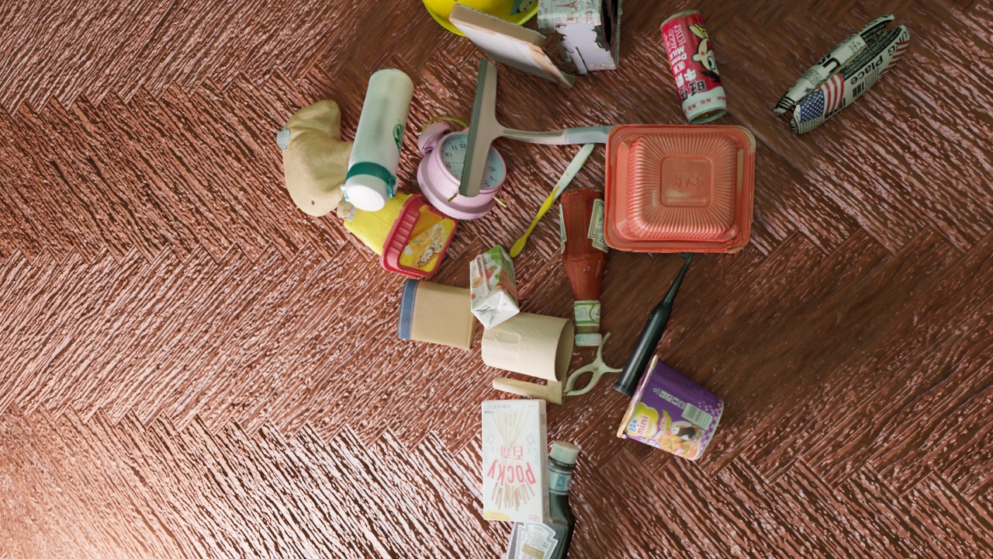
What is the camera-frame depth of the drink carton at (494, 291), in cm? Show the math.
Edge pixels: (487, 251), (497, 325)
Real size across the line of sight ≈ 9.9 cm
Size in pixels = √((497 − 487)² + (325 − 251)²) = 75 px
Focal length ≈ 710 px
Depth = focal length × real size / size in pixels = 710 × 9.9 / 75 = 93.7 cm
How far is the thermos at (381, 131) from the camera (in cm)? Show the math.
Edge pixels: (399, 70), (364, 211)
Real size across the line of sight ≈ 20.1 cm
Size in pixels = √((399 − 364)² + (211 − 70)²) = 145 px
Depth = focal length × real size / size in pixels = 710 × 20.1 / 145 = 98.4 cm
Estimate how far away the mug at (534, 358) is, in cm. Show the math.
Edge pixels: (481, 353), (572, 353)
Real size across the line of sight ≈ 12.3 cm
Size in pixels = 572 − 481 = 91 px
Depth = focal length × real size / size in pixels = 710 × 12.3 / 91 = 96.0 cm
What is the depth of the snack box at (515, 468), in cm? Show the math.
Edge pixels: (512, 399), (516, 522)
Real size across the line of sight ≈ 16.2 cm
Size in pixels = √((516 − 512)² + (522 − 399)²) = 123 px
Depth = focal length × real size / size in pixels = 710 × 16.2 / 123 = 93.5 cm
